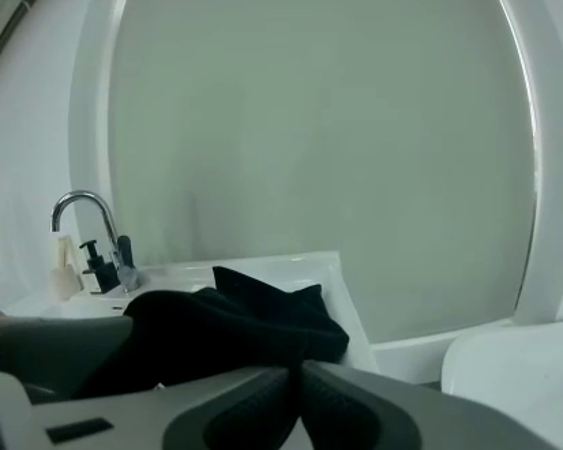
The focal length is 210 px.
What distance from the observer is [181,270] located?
18.87 inches

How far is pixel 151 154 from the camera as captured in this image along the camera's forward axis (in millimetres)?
604

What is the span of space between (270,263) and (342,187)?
28.7 cm

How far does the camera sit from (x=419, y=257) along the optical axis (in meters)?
0.544

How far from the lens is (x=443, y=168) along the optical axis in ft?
1.645

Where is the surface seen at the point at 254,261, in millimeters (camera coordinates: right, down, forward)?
(-63, 81, 460)

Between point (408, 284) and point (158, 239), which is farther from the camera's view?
point (158, 239)

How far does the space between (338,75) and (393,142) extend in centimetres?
23.7

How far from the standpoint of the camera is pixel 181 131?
58.3 centimetres

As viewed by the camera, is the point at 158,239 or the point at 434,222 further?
the point at 158,239

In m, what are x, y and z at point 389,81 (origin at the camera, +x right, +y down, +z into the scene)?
(0.292, -0.415, 0.491)

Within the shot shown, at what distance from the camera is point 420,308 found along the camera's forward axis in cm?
56.4

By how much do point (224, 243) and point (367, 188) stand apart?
0.439m

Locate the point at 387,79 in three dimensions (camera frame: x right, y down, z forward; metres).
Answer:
(0.288, -0.419, 0.491)

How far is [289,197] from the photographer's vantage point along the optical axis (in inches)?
22.38

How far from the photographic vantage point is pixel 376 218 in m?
0.547

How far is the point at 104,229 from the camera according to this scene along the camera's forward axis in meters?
0.613

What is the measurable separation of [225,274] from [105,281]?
40.3 centimetres

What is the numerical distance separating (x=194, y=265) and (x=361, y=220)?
1.525 feet

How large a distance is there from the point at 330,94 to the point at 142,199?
65.3cm
